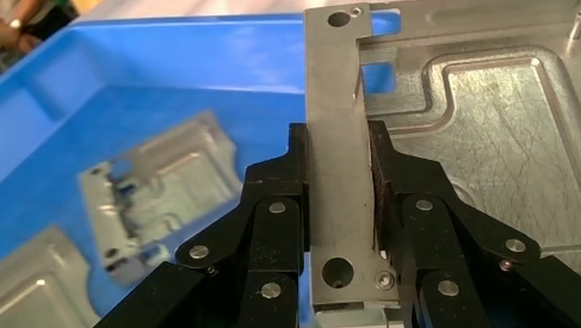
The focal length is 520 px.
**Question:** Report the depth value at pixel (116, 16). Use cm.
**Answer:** 67.5 cm

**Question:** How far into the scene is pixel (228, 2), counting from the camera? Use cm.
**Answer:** 63.5 cm

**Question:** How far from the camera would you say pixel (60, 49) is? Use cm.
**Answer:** 49.2 cm

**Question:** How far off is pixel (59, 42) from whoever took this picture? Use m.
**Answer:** 0.491 m

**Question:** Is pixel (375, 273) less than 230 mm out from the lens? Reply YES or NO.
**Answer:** YES

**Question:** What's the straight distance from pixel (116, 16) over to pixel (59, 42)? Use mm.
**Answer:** 201 mm

